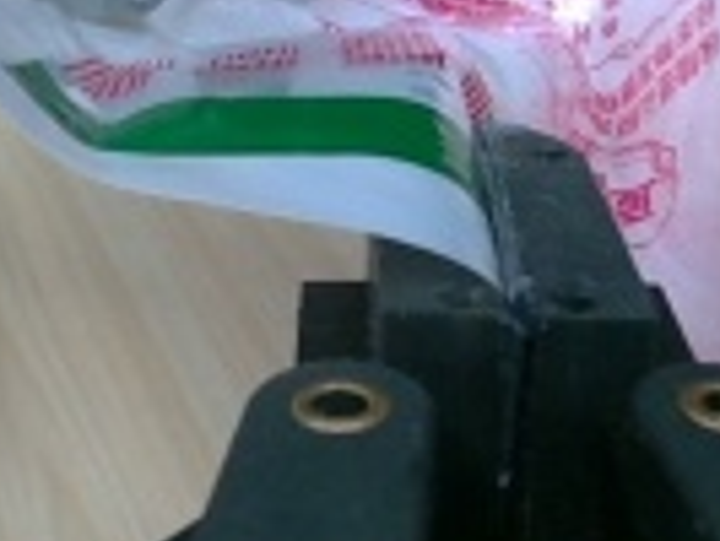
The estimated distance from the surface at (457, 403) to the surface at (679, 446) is 2 cm.
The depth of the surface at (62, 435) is 32 cm.
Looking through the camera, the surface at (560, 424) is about 8 cm away.
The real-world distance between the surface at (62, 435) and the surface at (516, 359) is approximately 25 cm.
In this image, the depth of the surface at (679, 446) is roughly 7 cm.
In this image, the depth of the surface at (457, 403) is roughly 8 cm.
